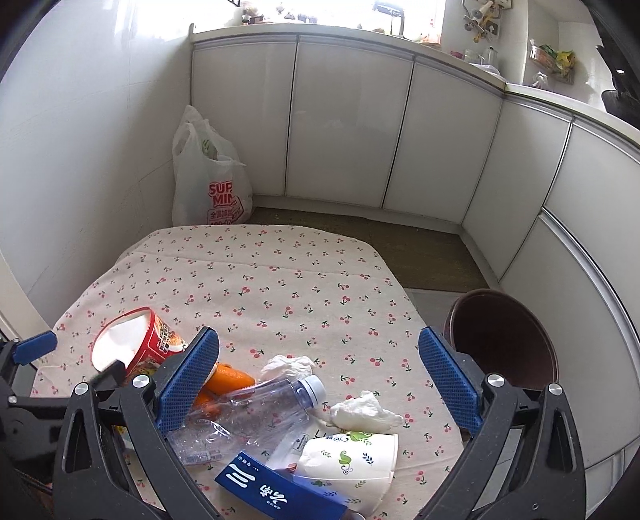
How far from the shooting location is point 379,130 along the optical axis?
0.773 metres

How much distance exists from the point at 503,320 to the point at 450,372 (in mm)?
436

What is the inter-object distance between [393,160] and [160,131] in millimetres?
829

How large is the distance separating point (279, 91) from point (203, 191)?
42.9 cm

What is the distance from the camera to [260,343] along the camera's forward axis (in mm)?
294

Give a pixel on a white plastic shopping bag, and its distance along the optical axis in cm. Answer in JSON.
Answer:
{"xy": [208, 184], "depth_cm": 71.8}

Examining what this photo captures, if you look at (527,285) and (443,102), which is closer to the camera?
(527,285)

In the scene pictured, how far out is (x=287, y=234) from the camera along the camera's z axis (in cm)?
47.4

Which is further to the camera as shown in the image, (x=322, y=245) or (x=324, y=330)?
(x=322, y=245)

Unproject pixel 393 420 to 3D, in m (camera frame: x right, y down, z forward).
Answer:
(0.071, 0.155, 0.196)

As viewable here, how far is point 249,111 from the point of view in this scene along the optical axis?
0.736 m

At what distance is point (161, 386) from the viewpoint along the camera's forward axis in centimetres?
6.2

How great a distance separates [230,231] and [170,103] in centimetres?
58.0

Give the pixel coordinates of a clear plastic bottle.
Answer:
(256, 412)

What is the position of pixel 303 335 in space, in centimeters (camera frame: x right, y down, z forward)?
(-2.3, 9.6, 31.0)

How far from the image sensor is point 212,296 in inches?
13.37

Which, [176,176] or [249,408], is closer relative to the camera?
[249,408]

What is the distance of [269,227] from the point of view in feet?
1.597

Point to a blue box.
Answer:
[276,494]

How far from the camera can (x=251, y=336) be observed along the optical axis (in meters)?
0.300

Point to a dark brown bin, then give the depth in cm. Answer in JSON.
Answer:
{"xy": [504, 344], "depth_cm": 37.9}

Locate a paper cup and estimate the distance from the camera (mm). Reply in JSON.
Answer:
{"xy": [352, 452], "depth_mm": 162}

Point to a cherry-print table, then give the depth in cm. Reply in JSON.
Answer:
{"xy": [280, 272], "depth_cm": 39.4}
